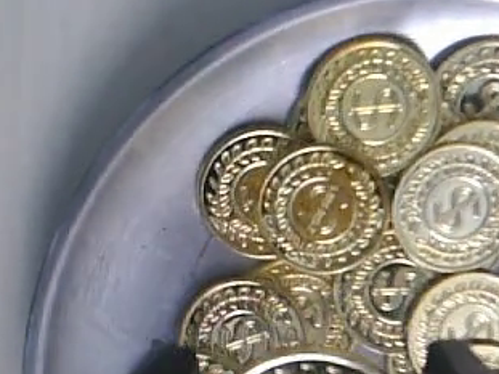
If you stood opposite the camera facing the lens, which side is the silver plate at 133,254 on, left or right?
right
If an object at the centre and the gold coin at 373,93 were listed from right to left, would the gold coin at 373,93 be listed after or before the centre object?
before
